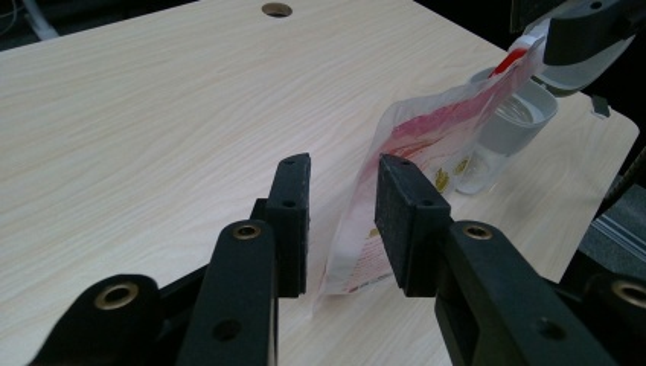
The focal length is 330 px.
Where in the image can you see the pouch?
(358,255)

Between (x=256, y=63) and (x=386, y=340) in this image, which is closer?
(x=386, y=340)

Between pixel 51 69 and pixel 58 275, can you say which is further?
pixel 51 69

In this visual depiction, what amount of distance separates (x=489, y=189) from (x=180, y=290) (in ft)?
1.187

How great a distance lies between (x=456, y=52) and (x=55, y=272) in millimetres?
571

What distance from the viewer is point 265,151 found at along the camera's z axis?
1.145 ft

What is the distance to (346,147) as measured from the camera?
1.211ft

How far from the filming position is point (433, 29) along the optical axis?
22.08 inches

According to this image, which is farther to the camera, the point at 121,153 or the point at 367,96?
the point at 367,96

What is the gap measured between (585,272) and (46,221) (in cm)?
57.4

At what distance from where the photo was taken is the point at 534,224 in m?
0.341

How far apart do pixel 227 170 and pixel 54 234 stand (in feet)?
0.489

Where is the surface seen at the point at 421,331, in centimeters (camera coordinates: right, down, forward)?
(7.8, 11.8, 26.2)

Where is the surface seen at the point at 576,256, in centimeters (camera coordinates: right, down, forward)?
(32.8, 9.5, 42.3)

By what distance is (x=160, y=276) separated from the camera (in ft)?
0.849

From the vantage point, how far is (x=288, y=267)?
3.35 inches

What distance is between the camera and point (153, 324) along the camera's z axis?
0.058 meters

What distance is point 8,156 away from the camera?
0.303m
